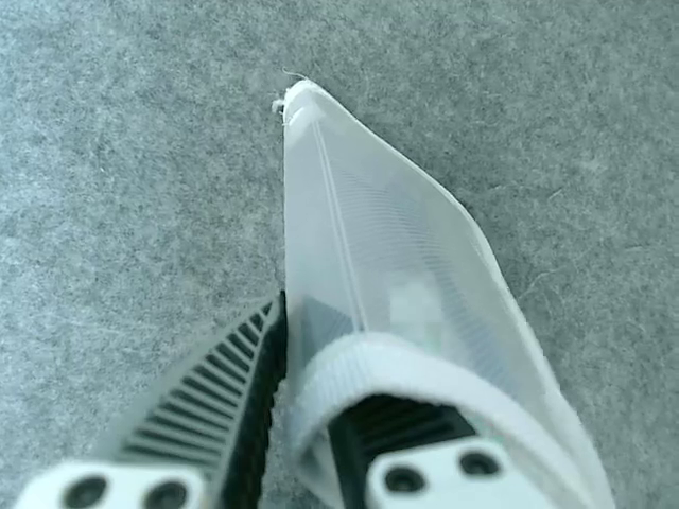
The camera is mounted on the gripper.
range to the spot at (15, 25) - 23 centimeters.
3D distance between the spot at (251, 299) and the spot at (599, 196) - 22 centimeters.
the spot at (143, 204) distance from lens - 25 centimeters.
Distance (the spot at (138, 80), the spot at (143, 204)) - 6 centimeters.
